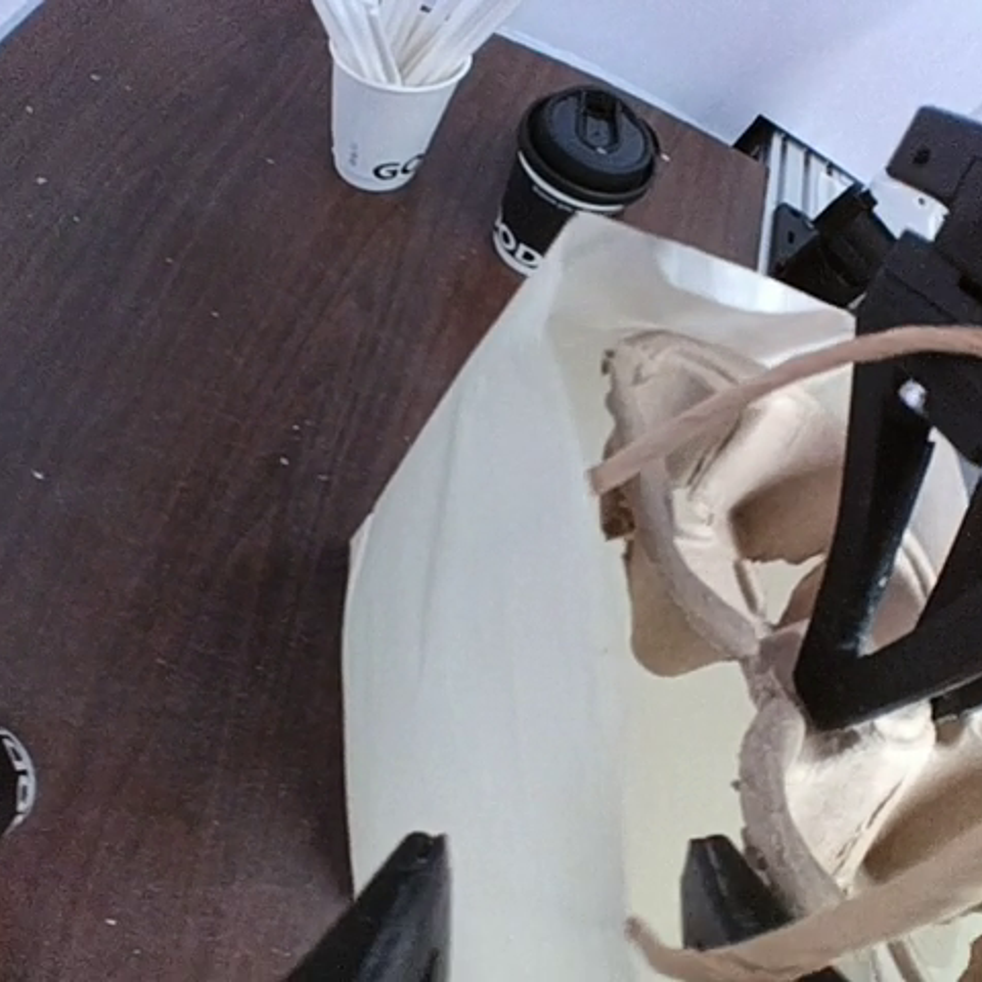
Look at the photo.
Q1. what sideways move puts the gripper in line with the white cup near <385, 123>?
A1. From here, 4.4in to the left.

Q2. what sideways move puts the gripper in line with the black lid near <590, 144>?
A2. From here, 0.5in to the right.

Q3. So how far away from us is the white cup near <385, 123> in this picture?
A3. About 14.5in.

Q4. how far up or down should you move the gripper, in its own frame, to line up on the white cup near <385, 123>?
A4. It's 6.0in up.

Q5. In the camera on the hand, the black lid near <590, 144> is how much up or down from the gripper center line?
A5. You need 5.2in up.

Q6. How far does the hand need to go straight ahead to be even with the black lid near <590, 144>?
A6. Close to 13.9in.

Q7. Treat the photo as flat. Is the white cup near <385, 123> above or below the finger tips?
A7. In the photo, the white cup near <385, 123> is above the finger tips.

